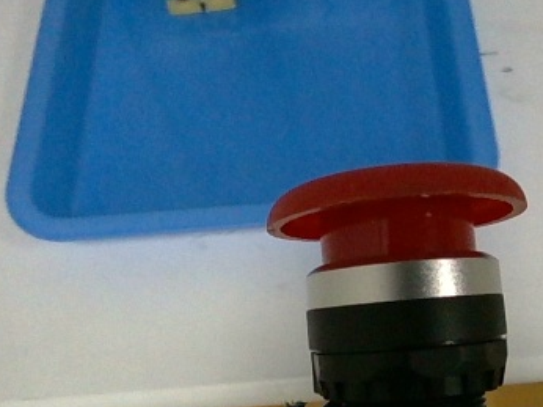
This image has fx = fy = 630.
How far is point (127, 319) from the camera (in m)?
0.337
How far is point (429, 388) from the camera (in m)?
0.081
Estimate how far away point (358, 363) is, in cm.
8.3
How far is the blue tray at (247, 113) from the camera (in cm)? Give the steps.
Real span ≈ 26.7 cm
Opposite edges: (32, 66), (479, 66)
Apparent span = 479 − 32 = 447 px
Depth = focal length × real span ÷ apparent span = 630 × 26.7 ÷ 447 = 37.6 cm
